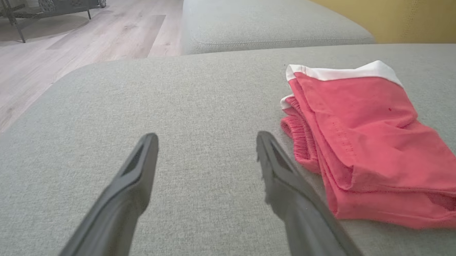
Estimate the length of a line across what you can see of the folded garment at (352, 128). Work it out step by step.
Physical span ≈ 17.2 cm
Edges: (300, 65), (433, 228)
Apparent span = √((433 − 300)² + (228 − 65)²) = 210 px
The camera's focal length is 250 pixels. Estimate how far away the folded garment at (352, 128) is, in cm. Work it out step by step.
Depth = focal length × physical span ÷ apparent span = 250 × 17.2 ÷ 210 = 20.5 cm
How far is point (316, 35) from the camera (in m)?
0.695
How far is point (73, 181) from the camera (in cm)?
23.6
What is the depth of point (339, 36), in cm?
70.2
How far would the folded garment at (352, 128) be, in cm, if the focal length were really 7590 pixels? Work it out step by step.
Depth = focal length × physical span ÷ apparent span = 7590 × 17.2 ÷ 210 = 621.7 cm
